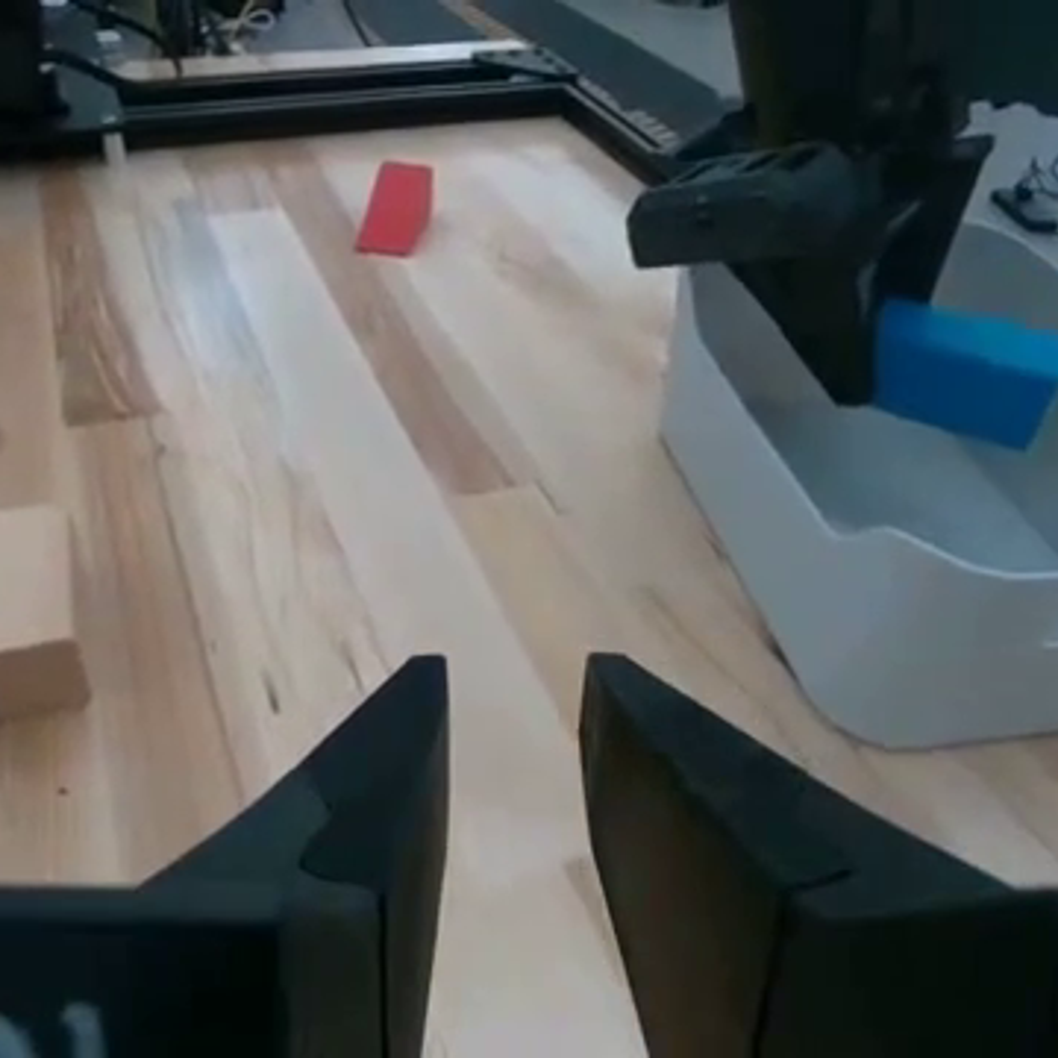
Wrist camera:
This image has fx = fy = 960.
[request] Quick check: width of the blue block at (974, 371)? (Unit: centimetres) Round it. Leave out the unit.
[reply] 4
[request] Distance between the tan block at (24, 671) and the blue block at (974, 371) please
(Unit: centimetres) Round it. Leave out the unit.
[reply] 31
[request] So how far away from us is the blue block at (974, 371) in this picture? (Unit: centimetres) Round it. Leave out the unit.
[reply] 31
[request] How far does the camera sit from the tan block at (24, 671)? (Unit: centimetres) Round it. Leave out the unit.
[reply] 27
